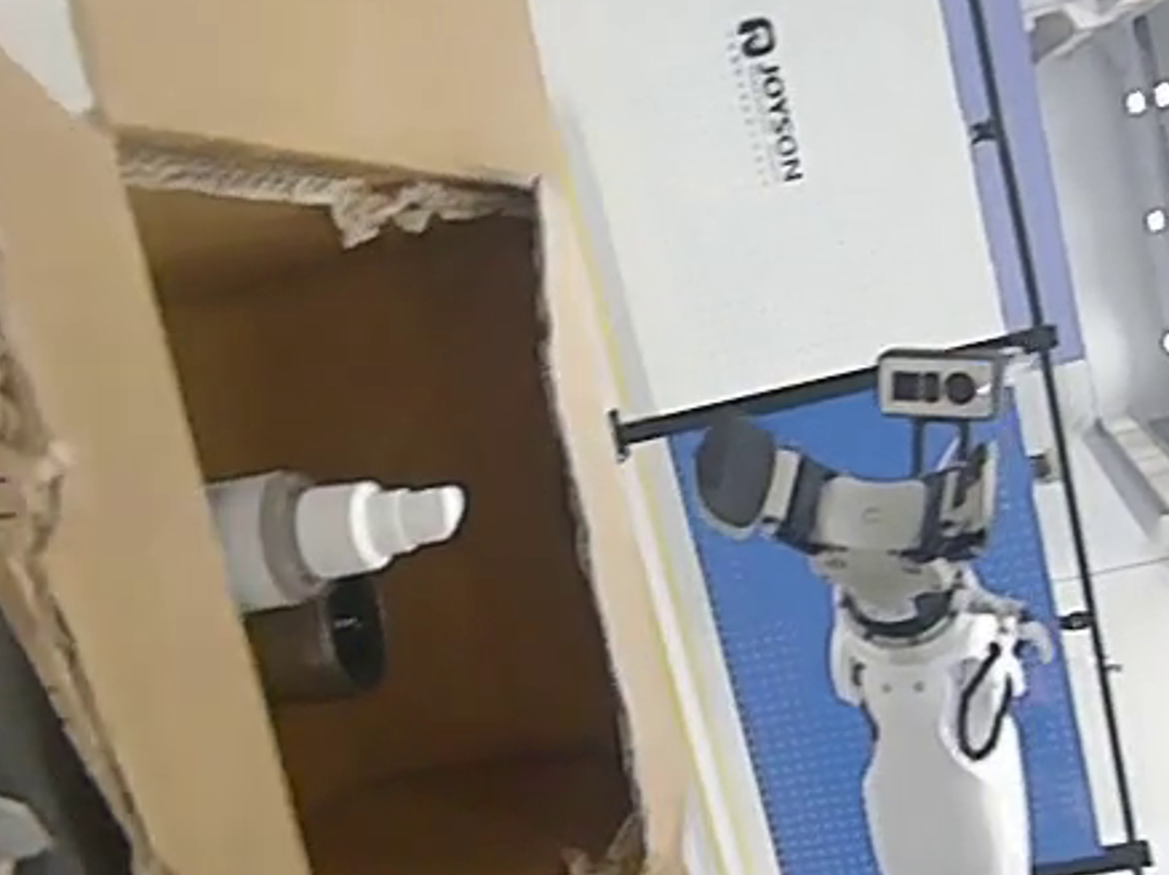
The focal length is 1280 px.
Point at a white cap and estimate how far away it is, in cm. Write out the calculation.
Position in the image: (353, 529)
Endpoints: (297, 538), (464, 506)
Size in pixels = √((464 − 297)² + (538 − 506)²) = 170 px
Real size ≈ 4.7 cm
Depth = focal length × real size ÷ size in pixels = 1280 × 4.7 ÷ 170 = 35.4 cm
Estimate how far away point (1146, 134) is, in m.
7.076
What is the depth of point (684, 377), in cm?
318.3
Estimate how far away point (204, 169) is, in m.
0.242
